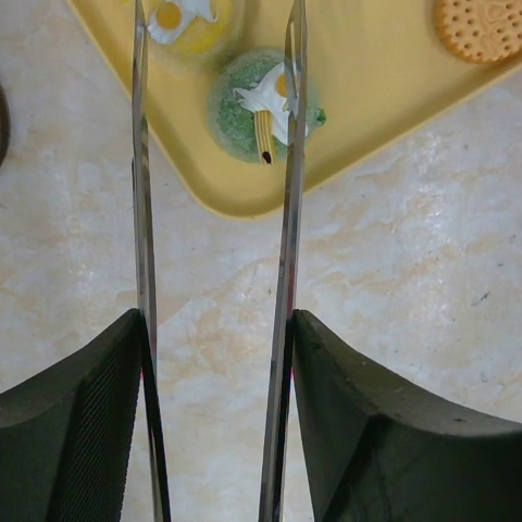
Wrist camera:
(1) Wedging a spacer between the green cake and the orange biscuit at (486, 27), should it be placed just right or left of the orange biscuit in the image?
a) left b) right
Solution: a
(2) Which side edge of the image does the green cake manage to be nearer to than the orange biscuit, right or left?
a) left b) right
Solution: a
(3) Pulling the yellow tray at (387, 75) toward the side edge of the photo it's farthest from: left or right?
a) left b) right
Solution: a
